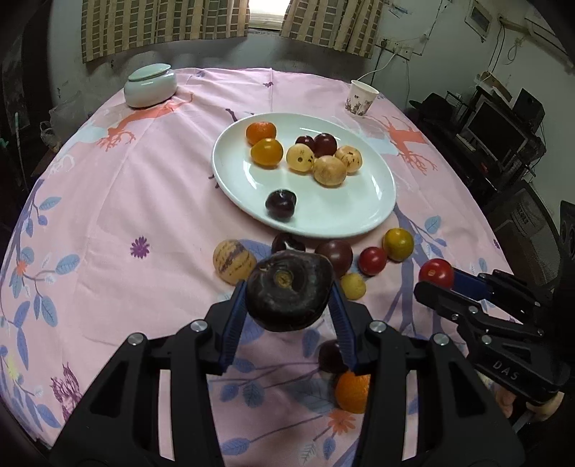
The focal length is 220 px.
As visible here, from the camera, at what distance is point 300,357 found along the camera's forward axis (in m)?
0.169

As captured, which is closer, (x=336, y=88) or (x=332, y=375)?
(x=332, y=375)

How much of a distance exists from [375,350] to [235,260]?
0.446 ft

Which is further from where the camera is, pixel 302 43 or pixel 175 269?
pixel 302 43

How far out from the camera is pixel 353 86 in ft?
1.380

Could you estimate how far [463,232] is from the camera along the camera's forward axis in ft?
0.982

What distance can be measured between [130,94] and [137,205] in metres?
0.343

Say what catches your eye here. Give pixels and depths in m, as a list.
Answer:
- large dark purple fruit [289,290]: 0.104 m
- lidded ceramic jar [150,85]: 0.340 m
- white plate [359,215]: 0.272 m
- paper cup [362,98]: 0.427 m
- dark plum [331,355]: 0.158 m

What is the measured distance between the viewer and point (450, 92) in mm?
1017

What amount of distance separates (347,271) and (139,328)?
8.20 inches

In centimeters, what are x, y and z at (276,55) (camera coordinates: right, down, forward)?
(-5.6, -88.5, 87.9)

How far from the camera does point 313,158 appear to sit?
28.2 centimetres

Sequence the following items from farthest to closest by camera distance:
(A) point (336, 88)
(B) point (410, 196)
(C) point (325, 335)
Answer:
(A) point (336, 88)
(B) point (410, 196)
(C) point (325, 335)

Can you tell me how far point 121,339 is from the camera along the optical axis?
141 millimetres

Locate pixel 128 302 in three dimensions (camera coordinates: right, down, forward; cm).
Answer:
(-15.4, 7.2, 16.4)

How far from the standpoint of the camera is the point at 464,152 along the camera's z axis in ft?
2.610

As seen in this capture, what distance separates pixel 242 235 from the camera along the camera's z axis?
235 millimetres

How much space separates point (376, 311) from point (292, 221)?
5.37 inches
